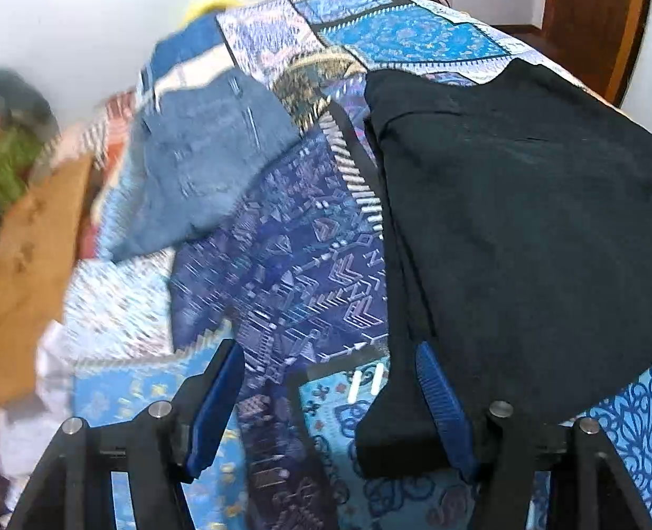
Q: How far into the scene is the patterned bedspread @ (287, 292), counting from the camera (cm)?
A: 17.3 centimeters
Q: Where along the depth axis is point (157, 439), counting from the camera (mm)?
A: 61 millimeters
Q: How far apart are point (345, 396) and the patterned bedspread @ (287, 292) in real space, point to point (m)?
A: 0.067 meters
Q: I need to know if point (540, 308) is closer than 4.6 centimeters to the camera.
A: No
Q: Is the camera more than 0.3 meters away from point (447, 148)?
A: No
